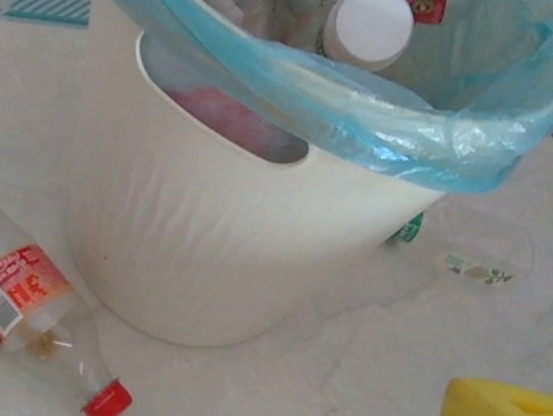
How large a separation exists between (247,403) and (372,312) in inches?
6.23

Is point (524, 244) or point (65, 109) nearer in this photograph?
point (65, 109)

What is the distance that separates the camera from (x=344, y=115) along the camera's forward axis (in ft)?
0.717

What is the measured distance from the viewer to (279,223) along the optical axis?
292mm

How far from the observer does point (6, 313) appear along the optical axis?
36.1 cm

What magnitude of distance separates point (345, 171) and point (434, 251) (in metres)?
0.406

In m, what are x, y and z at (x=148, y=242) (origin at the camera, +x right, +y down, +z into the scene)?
(-0.078, 0.021, 0.345)

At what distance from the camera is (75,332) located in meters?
0.384

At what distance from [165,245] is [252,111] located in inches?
5.07

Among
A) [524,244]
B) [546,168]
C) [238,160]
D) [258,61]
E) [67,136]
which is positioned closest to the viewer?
[258,61]

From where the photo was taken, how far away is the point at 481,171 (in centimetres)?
26.9

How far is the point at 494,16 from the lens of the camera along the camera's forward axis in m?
0.367

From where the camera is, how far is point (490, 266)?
0.644m

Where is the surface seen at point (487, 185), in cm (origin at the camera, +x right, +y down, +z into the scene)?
(9.7, -1.1, 28.3)

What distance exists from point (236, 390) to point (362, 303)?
6.19 inches

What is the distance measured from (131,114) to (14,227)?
0.577 feet

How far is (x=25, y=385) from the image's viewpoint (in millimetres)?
389

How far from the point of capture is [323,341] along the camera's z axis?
0.512m

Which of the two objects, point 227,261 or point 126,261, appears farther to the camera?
point 126,261

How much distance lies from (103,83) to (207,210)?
0.085 metres

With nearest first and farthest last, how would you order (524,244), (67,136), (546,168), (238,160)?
1. (238,160)
2. (67,136)
3. (524,244)
4. (546,168)

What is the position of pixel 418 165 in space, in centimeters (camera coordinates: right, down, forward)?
(5.6, -1.7, 24.2)
